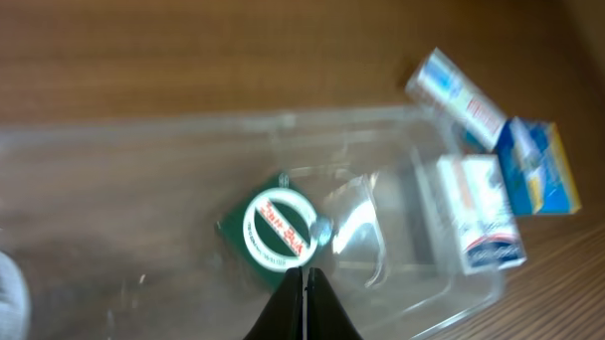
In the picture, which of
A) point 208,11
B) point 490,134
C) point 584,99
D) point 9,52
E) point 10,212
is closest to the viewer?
point 10,212

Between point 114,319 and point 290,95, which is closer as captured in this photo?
point 114,319

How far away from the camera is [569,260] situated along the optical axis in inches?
14.85

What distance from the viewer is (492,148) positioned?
1.148 ft

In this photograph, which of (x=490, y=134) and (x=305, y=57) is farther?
(x=490, y=134)

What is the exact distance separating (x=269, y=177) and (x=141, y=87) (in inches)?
4.73

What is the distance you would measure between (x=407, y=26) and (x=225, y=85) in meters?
0.252

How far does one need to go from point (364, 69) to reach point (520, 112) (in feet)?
0.814

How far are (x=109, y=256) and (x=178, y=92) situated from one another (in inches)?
5.15

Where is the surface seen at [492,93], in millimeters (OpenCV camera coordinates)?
(250, -100, 419)

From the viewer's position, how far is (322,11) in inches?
13.71

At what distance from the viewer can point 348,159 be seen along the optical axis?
30.1 centimetres

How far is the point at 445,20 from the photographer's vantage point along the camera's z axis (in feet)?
1.409

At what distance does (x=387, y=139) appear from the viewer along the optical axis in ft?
1.071

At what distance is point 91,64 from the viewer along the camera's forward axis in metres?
0.241

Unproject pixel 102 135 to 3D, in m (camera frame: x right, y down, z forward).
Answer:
(-0.141, -0.024, 0.229)

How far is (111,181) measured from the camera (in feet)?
0.729

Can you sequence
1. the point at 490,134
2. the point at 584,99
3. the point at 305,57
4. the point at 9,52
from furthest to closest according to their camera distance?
the point at 584,99 > the point at 490,134 > the point at 305,57 > the point at 9,52

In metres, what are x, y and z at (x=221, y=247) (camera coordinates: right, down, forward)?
(-0.059, 0.056, 0.236)

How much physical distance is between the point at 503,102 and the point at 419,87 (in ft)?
0.506

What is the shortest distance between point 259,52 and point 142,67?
0.101 metres

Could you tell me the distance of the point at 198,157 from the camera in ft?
0.818

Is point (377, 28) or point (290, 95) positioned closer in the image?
point (290, 95)
